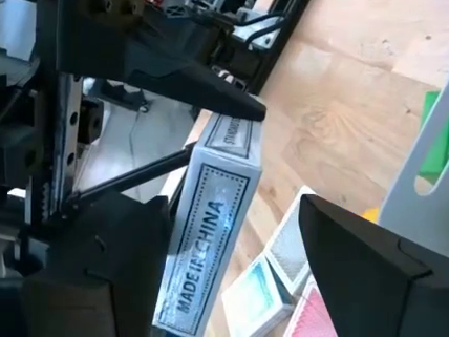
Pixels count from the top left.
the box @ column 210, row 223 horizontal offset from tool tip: 0.3 inches left
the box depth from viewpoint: 3.8 inches
